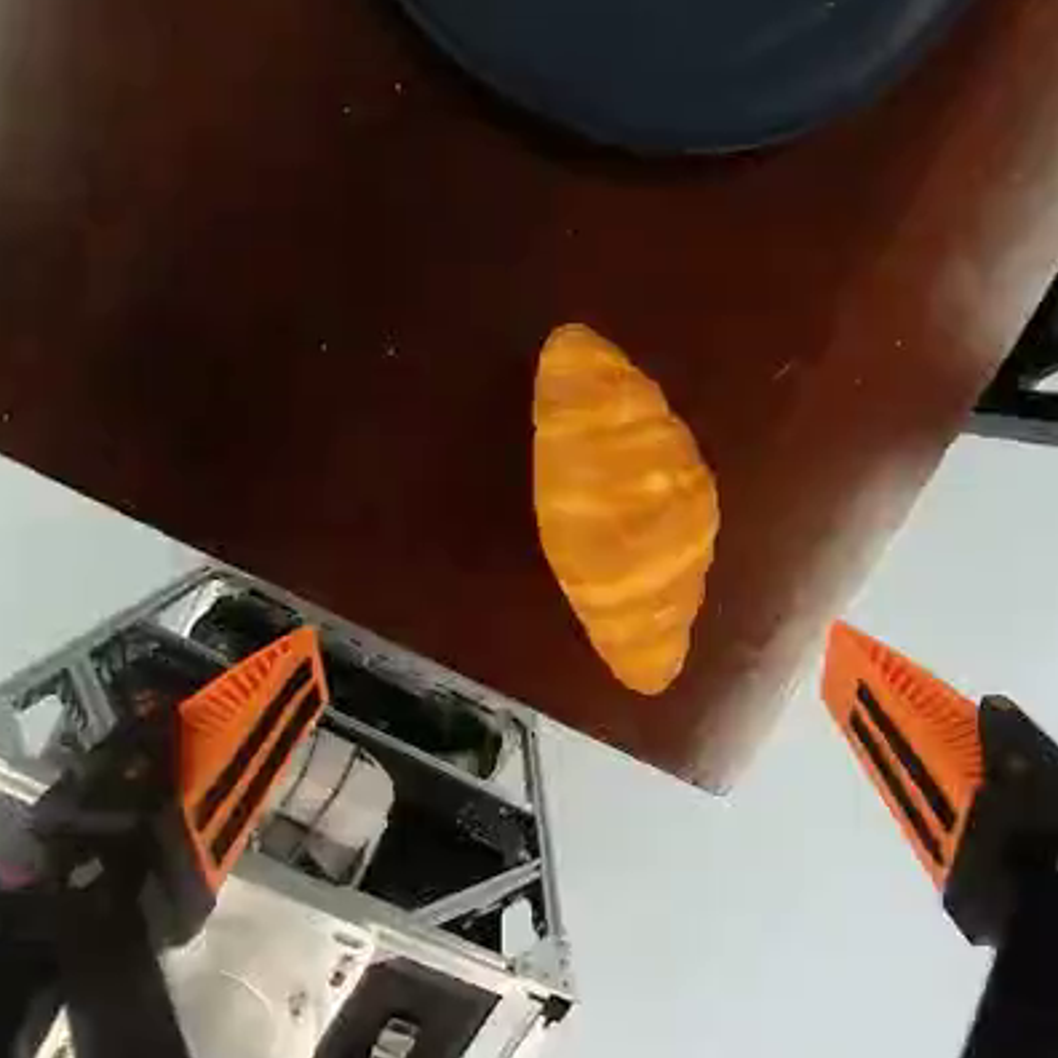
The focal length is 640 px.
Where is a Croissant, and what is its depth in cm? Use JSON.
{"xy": [629, 506], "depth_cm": 22.1}
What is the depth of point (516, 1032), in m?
0.564
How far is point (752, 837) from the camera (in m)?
1.157
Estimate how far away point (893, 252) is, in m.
0.260
